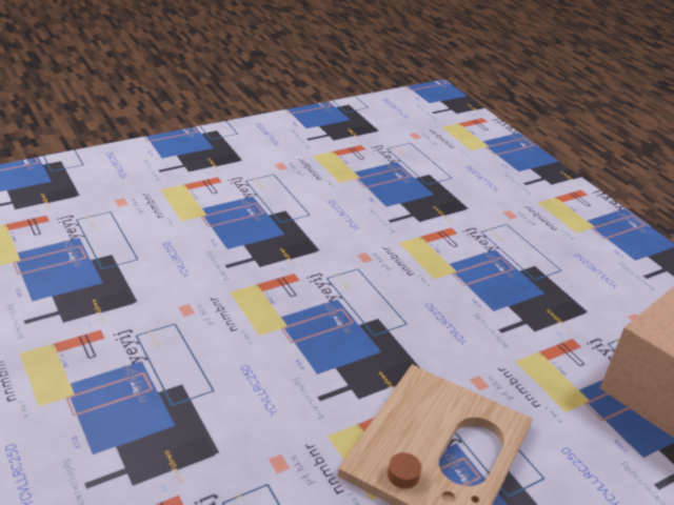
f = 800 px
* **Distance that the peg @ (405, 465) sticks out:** 1.3cm
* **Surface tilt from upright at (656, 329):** 90 degrees
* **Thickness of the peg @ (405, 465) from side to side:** 2.9cm
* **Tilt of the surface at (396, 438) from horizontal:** 0 degrees
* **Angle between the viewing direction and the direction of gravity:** 53 degrees
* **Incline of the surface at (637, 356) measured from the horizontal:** 90 degrees
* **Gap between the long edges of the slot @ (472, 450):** 4.7cm
